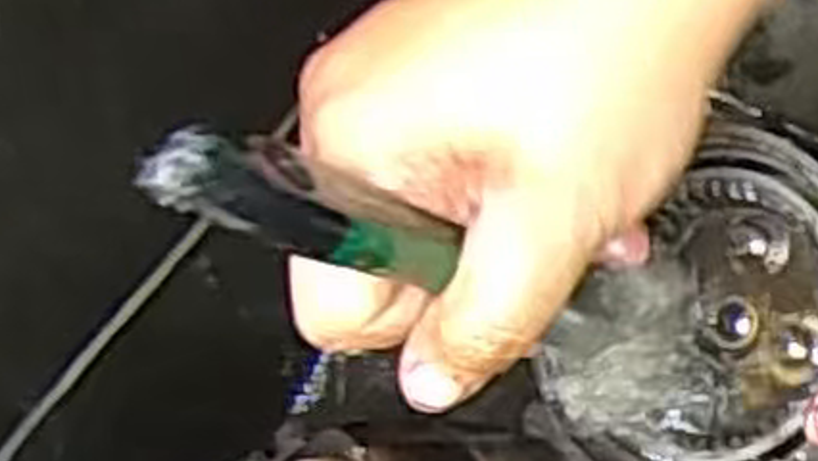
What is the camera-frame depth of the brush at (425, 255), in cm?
29.7
